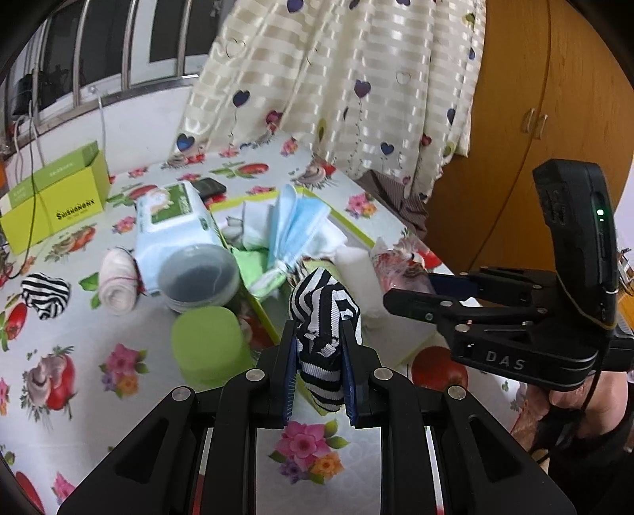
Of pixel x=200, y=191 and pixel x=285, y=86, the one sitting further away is pixel x=285, y=86.
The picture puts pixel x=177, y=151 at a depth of 477 mm.
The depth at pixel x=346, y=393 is 81 mm.
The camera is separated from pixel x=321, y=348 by 99 mm.
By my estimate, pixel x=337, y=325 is 108 mm from the camera.
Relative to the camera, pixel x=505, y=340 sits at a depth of 80 mm.
